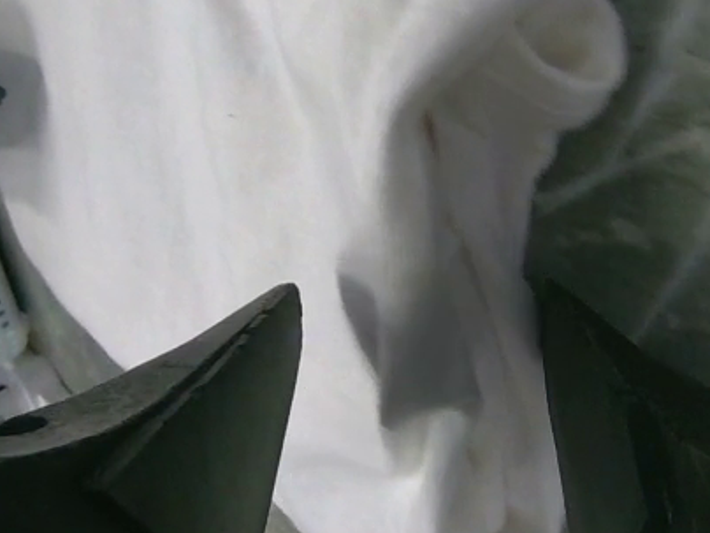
> Need to know if point (424, 336) is further from the camera than point (67, 169).
no
> In this image, which is closer: point (679, 526) or point (253, 345)?
point (679, 526)
> distance point (492, 357) and point (679, 526)
In cm, please.
approx. 7.9 centimeters
> Point (278, 437) nearer to the lens than point (181, 210)?
yes
> What's the distance from my viewpoint to point (492, 357), in cm?
approx. 13.9 centimeters
> Find the real distance, not the image one, between point (181, 210) and point (424, 336). In cm, please.
approx. 11.8 centimeters
> Estimate the true distance between point (253, 345) and point (67, 169). In cm, please.
approx. 19.5 centimeters
